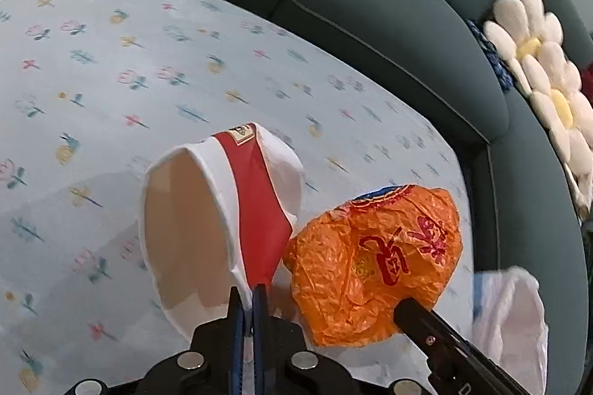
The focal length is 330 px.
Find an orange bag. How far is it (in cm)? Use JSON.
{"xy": [392, 244], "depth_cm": 17.3}
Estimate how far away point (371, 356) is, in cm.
23.0
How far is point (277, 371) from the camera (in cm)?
7.9
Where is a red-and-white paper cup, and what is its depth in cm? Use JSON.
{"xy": [221, 201], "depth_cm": 11.8}
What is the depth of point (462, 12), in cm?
86.3
